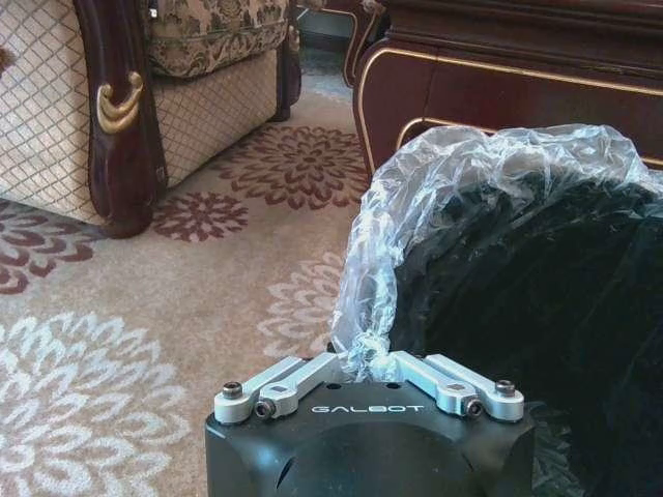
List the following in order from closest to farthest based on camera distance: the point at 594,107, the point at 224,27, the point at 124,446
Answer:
the point at 124,446 < the point at 594,107 < the point at 224,27

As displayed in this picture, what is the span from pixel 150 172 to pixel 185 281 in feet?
0.843

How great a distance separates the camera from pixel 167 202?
0.986 m

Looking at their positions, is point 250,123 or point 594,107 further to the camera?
point 250,123

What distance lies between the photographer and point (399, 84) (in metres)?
0.643

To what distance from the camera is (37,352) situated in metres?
0.612

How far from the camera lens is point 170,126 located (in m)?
0.886

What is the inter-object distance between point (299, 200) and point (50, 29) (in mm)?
594

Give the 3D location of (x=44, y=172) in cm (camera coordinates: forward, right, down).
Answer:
(72.9, -52.1, -14.9)

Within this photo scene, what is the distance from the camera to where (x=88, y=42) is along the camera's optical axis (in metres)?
0.647

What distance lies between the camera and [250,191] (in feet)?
3.517

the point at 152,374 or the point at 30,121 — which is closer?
the point at 152,374

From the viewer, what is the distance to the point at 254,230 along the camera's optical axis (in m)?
0.928

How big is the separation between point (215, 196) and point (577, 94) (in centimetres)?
79.3

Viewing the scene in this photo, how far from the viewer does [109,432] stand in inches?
20.70

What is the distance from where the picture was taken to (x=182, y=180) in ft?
3.283

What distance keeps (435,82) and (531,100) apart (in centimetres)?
14.4

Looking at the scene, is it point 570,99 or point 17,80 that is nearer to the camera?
point 570,99

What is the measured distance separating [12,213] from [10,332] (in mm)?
382

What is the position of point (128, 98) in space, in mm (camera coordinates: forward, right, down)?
(726, -366, -280)

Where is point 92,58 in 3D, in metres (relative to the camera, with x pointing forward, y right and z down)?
(0.660, -0.393, -0.321)

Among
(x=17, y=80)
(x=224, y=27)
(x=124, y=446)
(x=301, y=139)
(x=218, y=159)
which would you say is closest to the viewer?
(x=124, y=446)

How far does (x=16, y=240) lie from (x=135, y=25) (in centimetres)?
48.8
